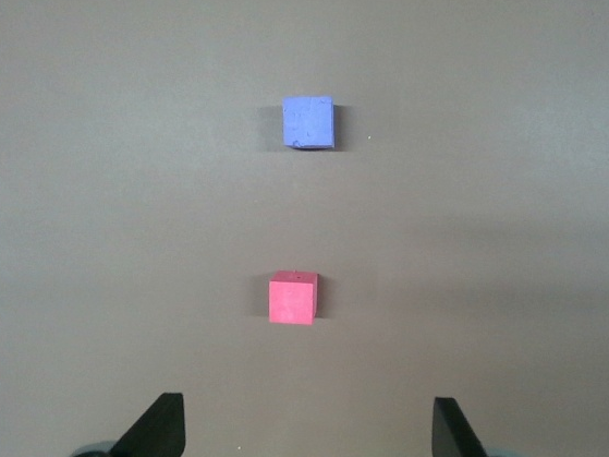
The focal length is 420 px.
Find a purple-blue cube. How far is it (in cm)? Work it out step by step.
Position in the image: (308, 115)
Edges: (308, 96), (308, 148)
Apparent size = 148 − 96 = 52 px
True size ≈ 6.3 cm
Distance from the camera = focal length × true size ÷ apparent size = 420 × 6.3 ÷ 52 = 50.9 cm
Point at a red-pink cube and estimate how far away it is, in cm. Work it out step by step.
Position in the image: (292, 288)
Edges: (270, 296), (316, 298)
Apparent size = √((316 − 270)² + (298 − 296)²) = 46 px
True size ≈ 6.4 cm
Distance from the camera = focal length × true size ÷ apparent size = 420 × 6.4 ÷ 46 = 58.4 cm
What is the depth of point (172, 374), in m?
0.673
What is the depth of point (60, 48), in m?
0.580
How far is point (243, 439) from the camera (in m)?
0.691
